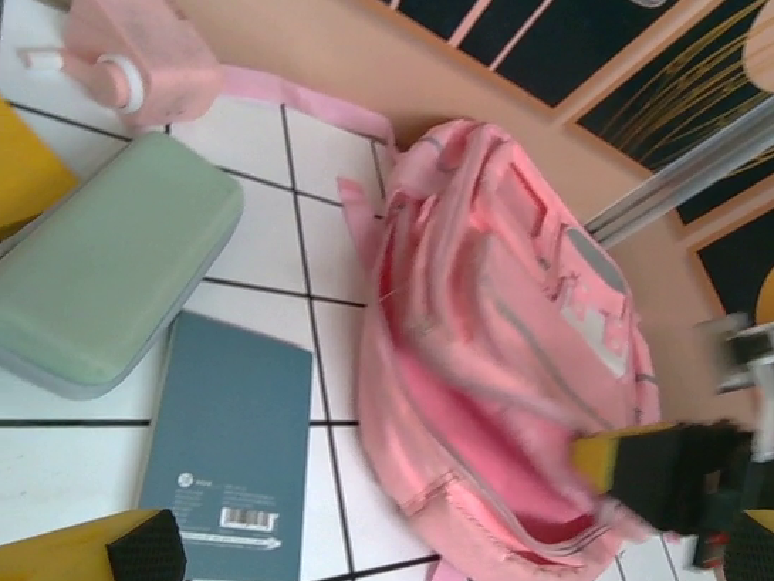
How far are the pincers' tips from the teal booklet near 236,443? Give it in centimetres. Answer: 26
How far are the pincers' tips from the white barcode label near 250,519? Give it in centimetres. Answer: 25
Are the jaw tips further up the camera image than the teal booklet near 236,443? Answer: no
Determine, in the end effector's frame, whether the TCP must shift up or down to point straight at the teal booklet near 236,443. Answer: down
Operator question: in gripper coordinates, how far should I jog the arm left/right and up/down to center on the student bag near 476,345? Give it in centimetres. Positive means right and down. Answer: [2, 12]
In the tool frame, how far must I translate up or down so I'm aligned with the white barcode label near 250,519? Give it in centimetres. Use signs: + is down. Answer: 16
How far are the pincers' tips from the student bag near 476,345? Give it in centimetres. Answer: 31
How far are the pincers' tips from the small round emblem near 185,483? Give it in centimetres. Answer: 25
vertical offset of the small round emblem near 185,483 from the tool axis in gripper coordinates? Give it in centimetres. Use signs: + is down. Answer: 13
